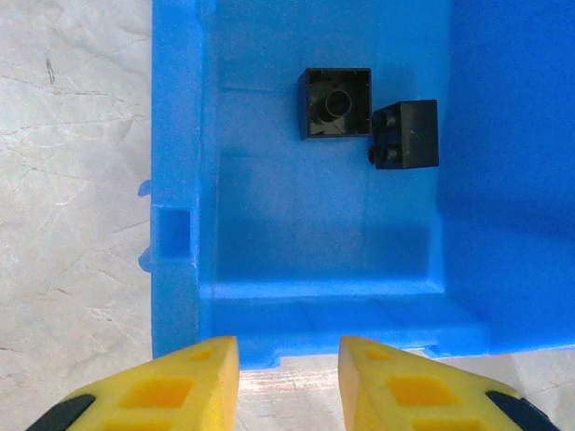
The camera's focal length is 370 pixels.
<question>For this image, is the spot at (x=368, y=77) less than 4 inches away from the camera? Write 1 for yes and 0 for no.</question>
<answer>0</answer>
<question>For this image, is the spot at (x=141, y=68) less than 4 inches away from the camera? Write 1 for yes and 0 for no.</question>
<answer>0</answer>
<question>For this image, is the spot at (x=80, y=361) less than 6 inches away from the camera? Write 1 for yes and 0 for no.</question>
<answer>0</answer>
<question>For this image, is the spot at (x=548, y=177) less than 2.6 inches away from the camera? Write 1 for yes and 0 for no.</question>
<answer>0</answer>
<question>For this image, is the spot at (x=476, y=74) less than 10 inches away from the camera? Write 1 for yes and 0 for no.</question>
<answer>1</answer>
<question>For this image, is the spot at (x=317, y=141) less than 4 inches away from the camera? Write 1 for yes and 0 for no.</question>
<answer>0</answer>
